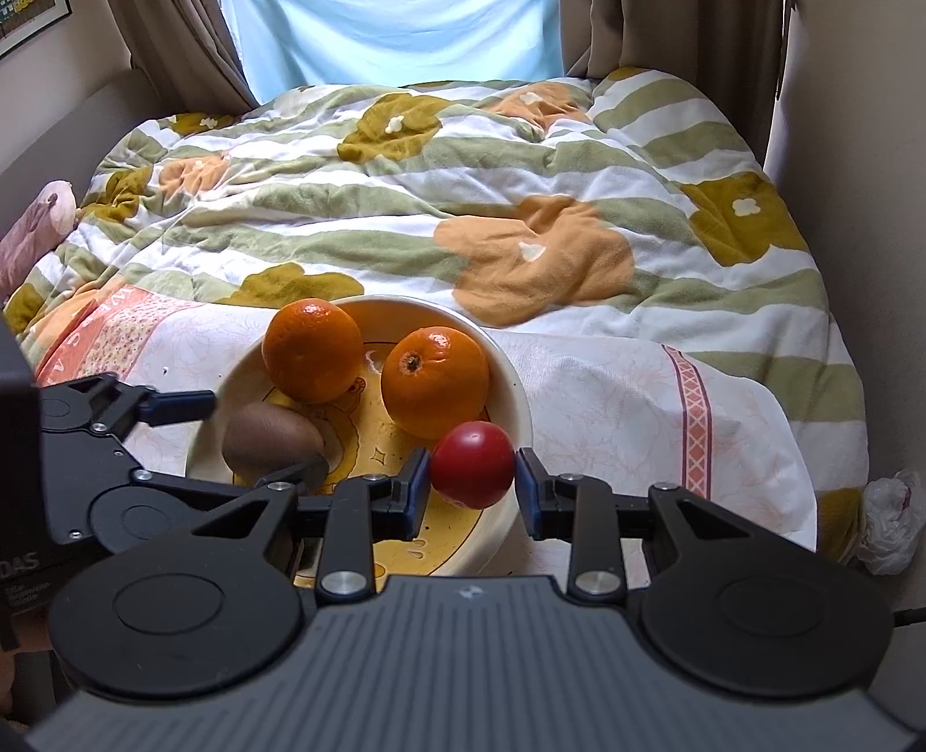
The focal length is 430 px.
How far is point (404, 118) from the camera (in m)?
0.796
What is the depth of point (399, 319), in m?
0.271
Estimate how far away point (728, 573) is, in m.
0.053
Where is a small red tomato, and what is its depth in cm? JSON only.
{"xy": [474, 460], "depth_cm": 13.3}
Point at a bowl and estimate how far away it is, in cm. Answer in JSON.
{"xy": [458, 541], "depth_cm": 20.0}
